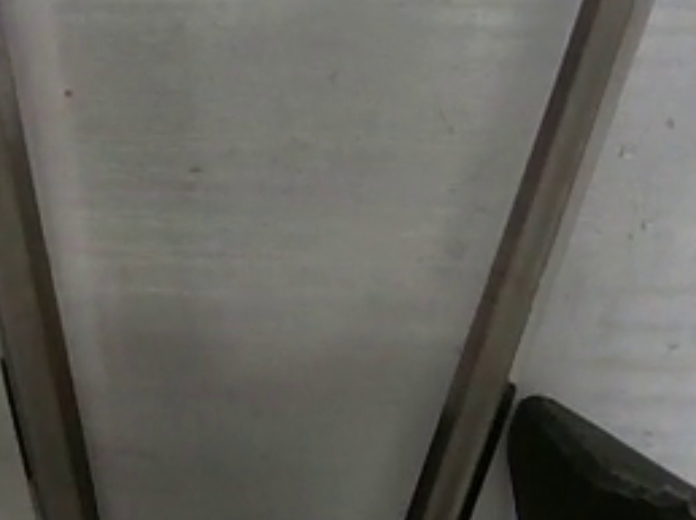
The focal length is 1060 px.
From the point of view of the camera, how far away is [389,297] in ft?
0.485

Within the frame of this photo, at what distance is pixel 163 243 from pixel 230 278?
0.011 m

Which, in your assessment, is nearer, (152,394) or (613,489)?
(613,489)

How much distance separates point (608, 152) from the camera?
0.144 m

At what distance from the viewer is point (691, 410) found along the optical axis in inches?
6.01

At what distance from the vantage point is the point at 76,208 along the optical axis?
0.144m

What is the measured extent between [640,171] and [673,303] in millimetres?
19

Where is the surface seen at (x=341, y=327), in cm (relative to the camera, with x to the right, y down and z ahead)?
(-0.1, 1.0, 14.9)

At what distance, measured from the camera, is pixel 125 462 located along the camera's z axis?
0.499ft

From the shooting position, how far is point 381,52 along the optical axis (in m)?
0.141

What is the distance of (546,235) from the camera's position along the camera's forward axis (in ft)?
0.481

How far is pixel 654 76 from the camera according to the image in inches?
5.60

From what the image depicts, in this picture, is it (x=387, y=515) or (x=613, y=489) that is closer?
(x=613, y=489)

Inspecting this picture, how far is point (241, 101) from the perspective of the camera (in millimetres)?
141

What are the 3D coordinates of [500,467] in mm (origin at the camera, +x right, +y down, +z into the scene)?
(22, 30, 154)

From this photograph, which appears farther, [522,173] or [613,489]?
[522,173]

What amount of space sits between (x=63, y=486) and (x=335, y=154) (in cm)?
6.3

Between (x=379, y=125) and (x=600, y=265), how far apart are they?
3.6cm

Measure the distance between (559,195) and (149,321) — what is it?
2.32 inches

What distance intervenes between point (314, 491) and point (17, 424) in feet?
0.146

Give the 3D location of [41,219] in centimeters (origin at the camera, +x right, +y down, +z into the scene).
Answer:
(-4.2, -0.6, 14.4)
